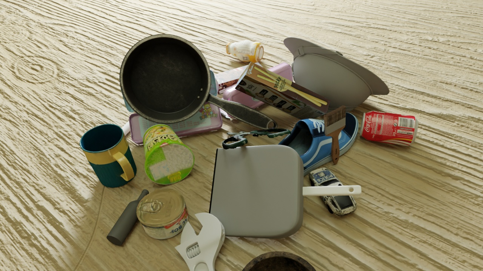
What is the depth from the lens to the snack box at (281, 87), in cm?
75.3
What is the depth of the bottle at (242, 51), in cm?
102.6
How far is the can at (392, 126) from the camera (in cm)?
73.0
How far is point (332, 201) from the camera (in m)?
0.618
